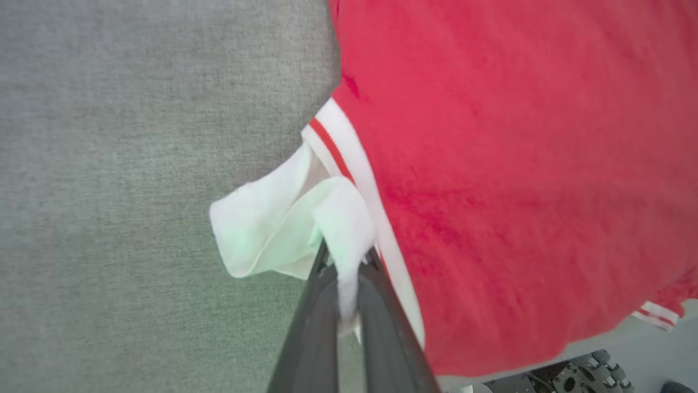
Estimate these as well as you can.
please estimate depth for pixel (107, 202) 107mm
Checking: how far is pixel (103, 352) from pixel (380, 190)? 145mm
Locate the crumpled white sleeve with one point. (283, 223)
